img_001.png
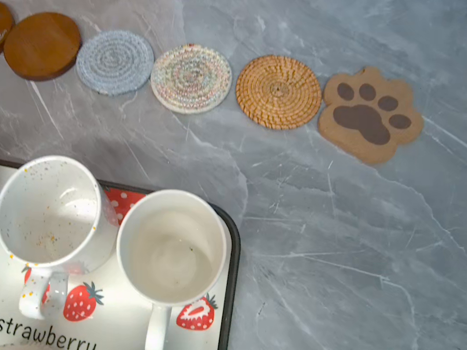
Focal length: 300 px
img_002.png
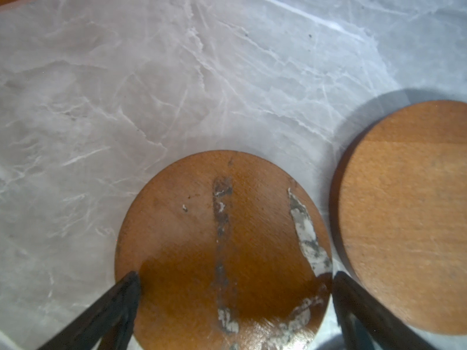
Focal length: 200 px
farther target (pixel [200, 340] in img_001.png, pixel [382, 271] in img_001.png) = pixel [382, 271] in img_001.png
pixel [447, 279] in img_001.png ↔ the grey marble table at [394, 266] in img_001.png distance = 0.05 m
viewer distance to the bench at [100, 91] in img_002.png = 0.12 m
